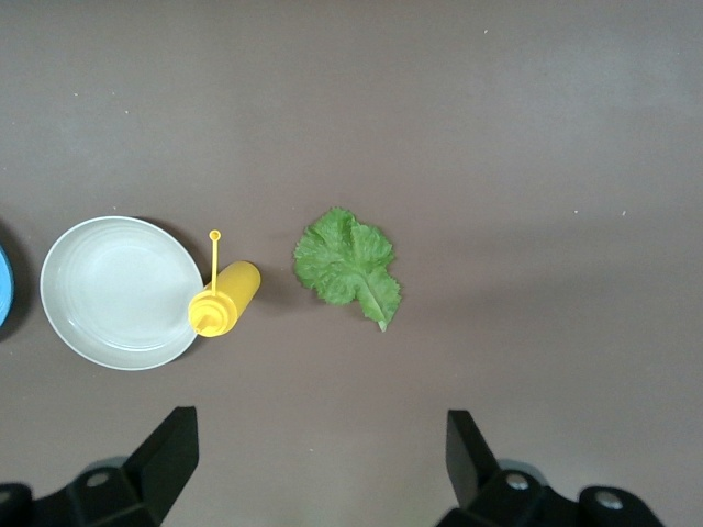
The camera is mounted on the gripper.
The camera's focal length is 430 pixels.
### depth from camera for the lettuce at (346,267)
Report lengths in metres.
0.538 metres

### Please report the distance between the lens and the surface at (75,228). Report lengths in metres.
0.498 metres

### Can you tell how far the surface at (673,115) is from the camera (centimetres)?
52.5 centimetres

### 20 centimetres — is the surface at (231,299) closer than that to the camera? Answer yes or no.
No

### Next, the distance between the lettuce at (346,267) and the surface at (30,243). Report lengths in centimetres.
39.5 centimetres

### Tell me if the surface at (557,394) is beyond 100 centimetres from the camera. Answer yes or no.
No

